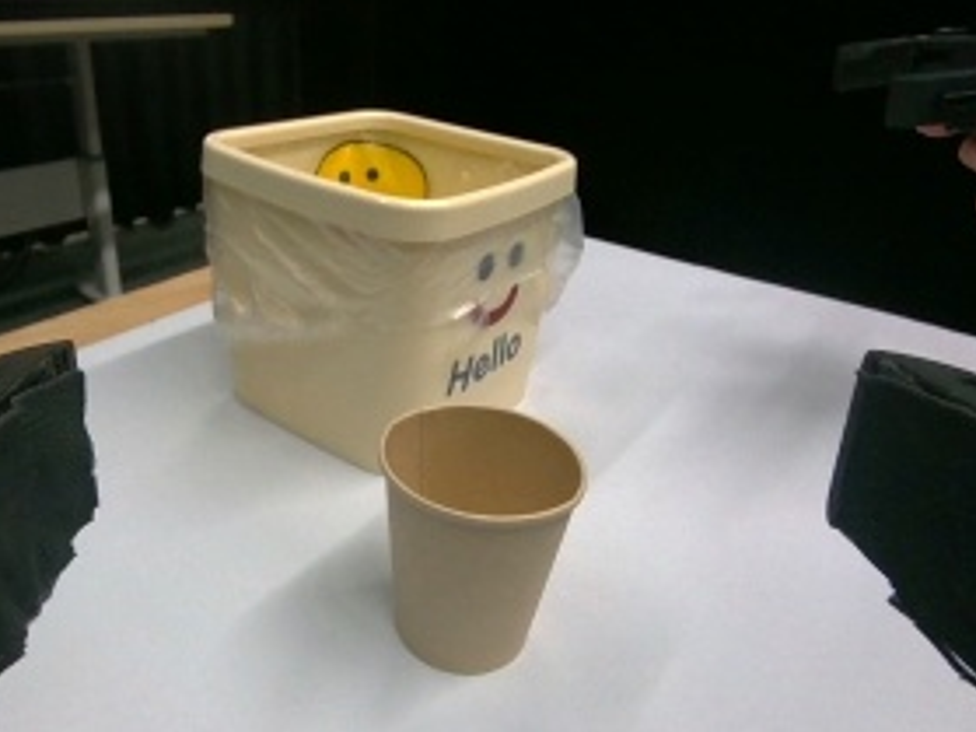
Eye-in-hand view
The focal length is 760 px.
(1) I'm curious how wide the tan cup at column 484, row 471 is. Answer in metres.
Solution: Roughly 0.060 metres.
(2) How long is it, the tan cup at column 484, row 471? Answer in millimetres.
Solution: Approximately 99 millimetres.
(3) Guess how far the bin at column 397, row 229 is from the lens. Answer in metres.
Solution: Somewhere near 0.326 metres.
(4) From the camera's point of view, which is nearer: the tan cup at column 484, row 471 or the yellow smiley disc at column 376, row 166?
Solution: The tan cup, it seems.
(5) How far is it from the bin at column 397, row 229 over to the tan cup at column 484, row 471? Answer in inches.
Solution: About 4.3 inches apart.
